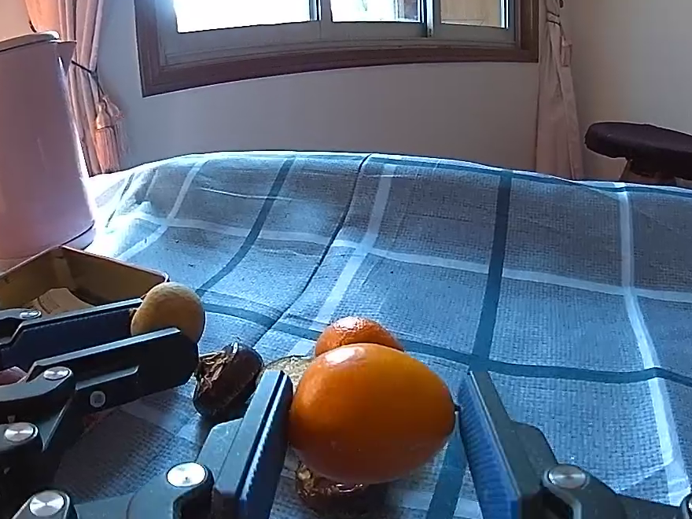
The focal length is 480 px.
With only the camera's flash as light, would the small orange at pixel [373, 413] receive more flash light than the pink kettle?
yes
Would light from a torch held at the pink kettle have to travel right or left across the picture to reach the small orange at pixel [373, 413]?
right
Imagine looking back at the camera from the far side of the scene. Would the small orange at pixel [373, 413] be on your right or left compared to the pink kettle?
left
If something moved straight from the lens to each object at the same pace, which trip, to the small orange at pixel [373, 413] or the pink kettle, would be slower?
the pink kettle
To drag a selection box from the center of the small orange at pixel [373, 413] to the center of the pink kettle in top-origin pixel coordinates, would the y displacement be positive or negative?
negative
